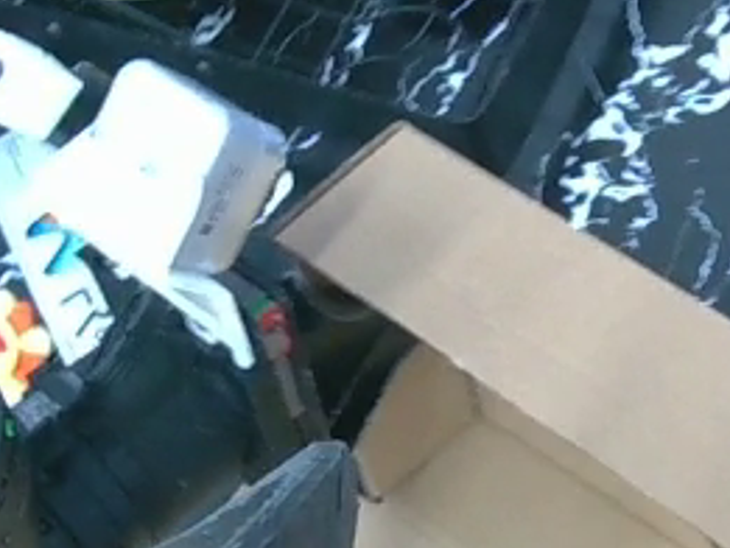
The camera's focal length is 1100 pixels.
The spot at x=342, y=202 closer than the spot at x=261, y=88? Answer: yep
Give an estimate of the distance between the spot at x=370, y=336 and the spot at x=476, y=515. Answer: 5.6in
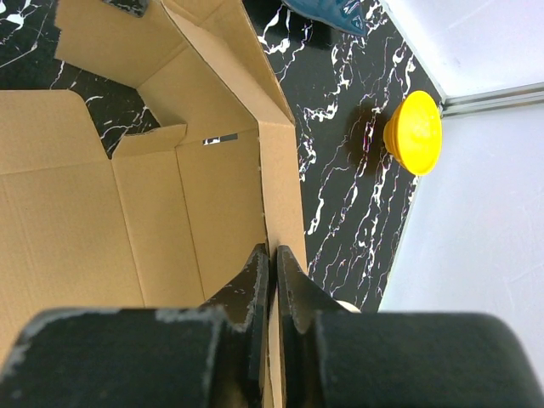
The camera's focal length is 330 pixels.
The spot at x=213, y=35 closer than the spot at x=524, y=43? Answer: yep
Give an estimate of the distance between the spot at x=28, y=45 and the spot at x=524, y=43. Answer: 25.4in
